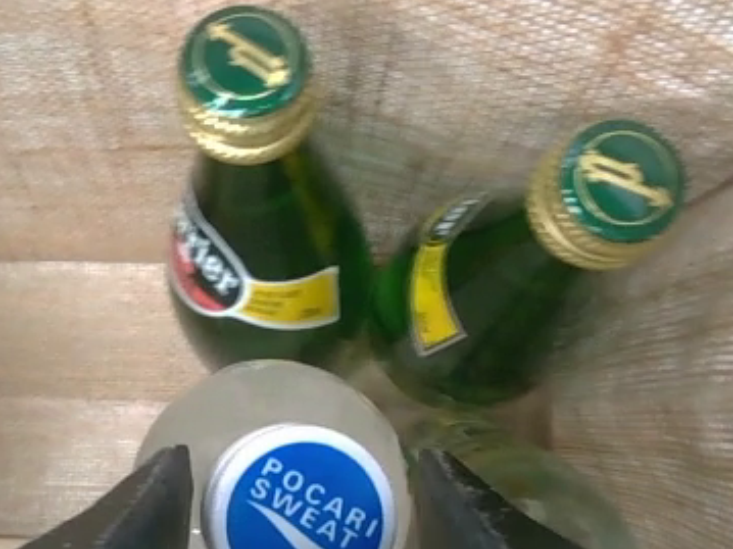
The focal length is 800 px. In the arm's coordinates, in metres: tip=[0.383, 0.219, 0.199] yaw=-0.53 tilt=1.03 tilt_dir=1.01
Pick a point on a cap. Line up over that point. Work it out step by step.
Cap: at (297, 523)
Where the gripper would land: (302, 464)
Offset right in the picture ≈ -0.003 m
Offset up in the picture ≈ -0.010 m
Picture right, in the arm's axes = (cos(yaw), sin(yaw)) = (cos(-0.53), sin(-0.53)) = (0.863, -0.506)
Picture up, in the arm's axes = (-sin(yaw), cos(yaw)) = (0.506, 0.863)
Move = offset right × picture right + offset up × picture up = -0.003 × (0.863, -0.506) + (-0.010) × (0.506, 0.863) = (-0.008, -0.007) m
Goal = tip + move = (0.383, 0.219) + (-0.008, -0.007) = (0.375, 0.212) m
Distance to move = √((-0.008)² + (-0.007)²) = 0.011 m
Lined up before moving (within 0.02 m)? 0.011 < 0.02, so yes
